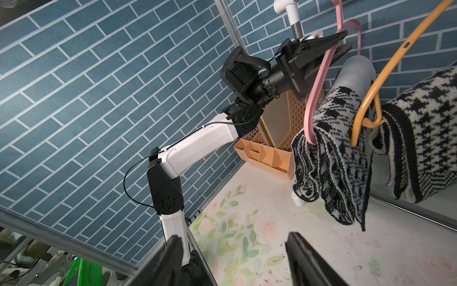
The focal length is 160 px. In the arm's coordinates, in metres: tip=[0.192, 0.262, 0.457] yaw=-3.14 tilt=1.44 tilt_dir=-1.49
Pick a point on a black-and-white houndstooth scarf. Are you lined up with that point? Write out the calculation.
Black-and-white houndstooth scarf: at (328, 158)
Spot straight below the gripper: below the image
Offset right in the image ≈ 0.095 m
Offset up in the image ≈ 0.122 m
Image right, in the arm's axes = (cos(yaw), sin(yaw)) = (cos(-3.14), sin(-3.14)) = (-1.000, -0.002)
Image up, in the arm's axes = (-sin(yaw), cos(yaw)) = (0.002, -1.000)
Move = offset right × image right + offset up × image up = 0.095 × (-1.000, -0.002) + 0.122 × (0.002, -1.000) = (-0.095, -0.122) m
Target = tip + move = (0.192, 0.262) + (-0.095, -0.122) = (0.097, 0.140) m
Distance to move = √((-0.095)² + (-0.122)²) = 0.155 m
Lined up (within 0.02 m)? 0.155 ≥ 0.02, so no
